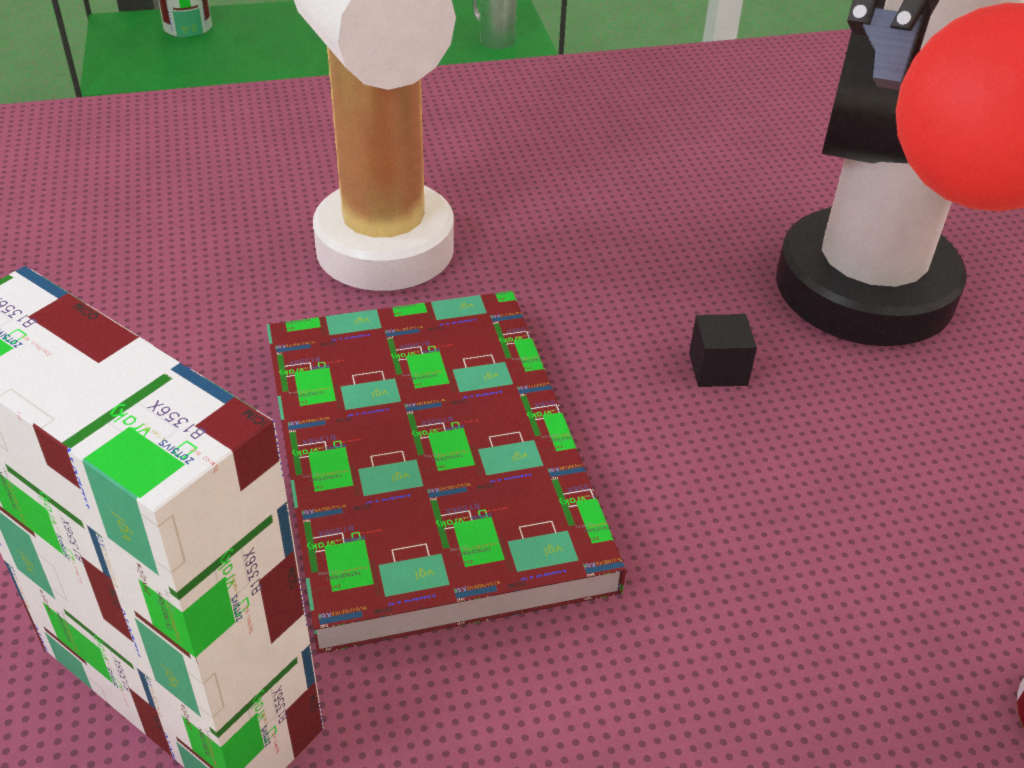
How far away from the viewer does the block located at x=722, y=350 sit?
[A] 1.351 m [B] 0.744 m [C] 0.410 m
[B]
How far away from the viewer does the book located at x=433, y=472 sit?
[A] 0.673 m [B] 0.436 m
[A]
How far away from the viewer does the box located at x=151, y=534 sit?
[A] 0.404 m [B] 0.582 m
[A]
How far away from the viewer does pixel x=456, y=478 sit?
[A] 0.670 m [B] 0.339 m
[A]
How far away from the viewer does pixel x=512, y=295 sit?
[A] 1.628 m [B] 0.796 m
[B]
How far away from the viewer does pixel x=670, y=398 sit?
[A] 1.573 m [B] 6.790 m [C] 3.268 m [D] 0.757 m
[D]
Could you check which is nearer to the camera, pixel x=251, y=721 or pixel x=628, y=650?
[A] pixel x=251, y=721 [B] pixel x=628, y=650
[A]
Estimate how far from the lens pixel x=349, y=608 is.
[A] 2.880 m [B] 0.275 m [C] 0.601 m [D] 1.316 m
[C]
